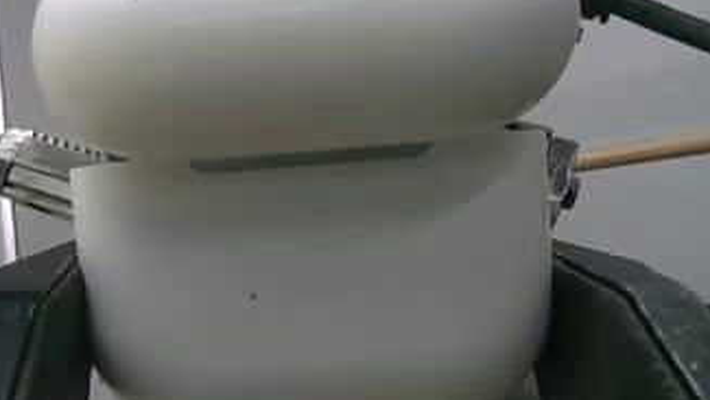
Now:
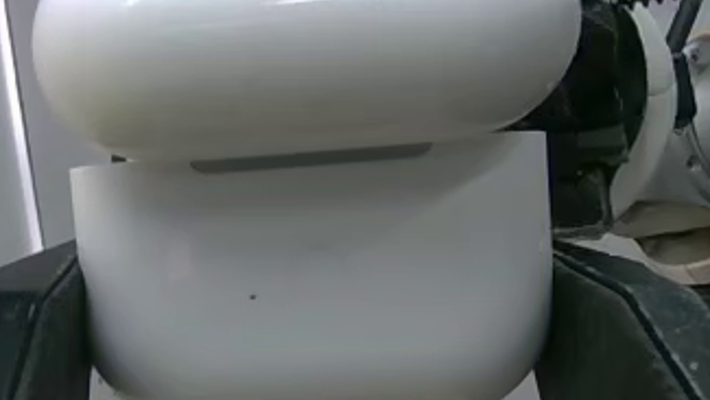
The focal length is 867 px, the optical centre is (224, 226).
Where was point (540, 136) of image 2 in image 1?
on the gripper
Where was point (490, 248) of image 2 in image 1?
moved
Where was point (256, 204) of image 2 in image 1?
moved
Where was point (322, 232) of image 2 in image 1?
moved
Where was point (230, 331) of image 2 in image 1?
moved
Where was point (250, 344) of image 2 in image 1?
moved
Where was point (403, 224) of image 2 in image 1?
moved
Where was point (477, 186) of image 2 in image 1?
moved
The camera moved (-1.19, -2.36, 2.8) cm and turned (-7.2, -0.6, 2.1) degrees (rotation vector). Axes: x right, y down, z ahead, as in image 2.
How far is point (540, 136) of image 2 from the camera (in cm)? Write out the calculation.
In image 1: it moves with the camera, so can't triangulate
Estimated depth ≈ 8.6 cm
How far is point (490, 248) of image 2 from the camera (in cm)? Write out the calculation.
In image 1: it moved, so can't triangulate
Estimated depth ≈ 8.5 cm
